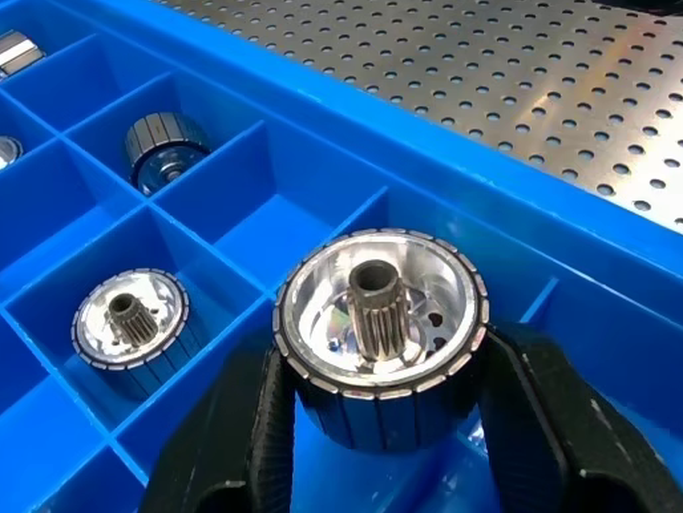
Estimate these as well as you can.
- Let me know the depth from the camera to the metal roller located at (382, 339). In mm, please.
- 91mm
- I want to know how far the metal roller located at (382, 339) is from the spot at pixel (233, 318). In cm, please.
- 9.1cm
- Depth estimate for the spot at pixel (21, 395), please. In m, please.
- 0.167m
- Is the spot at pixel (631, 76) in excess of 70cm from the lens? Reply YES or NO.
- NO
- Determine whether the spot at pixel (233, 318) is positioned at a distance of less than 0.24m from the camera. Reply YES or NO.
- YES
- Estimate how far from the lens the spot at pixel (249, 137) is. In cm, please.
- 18.1cm
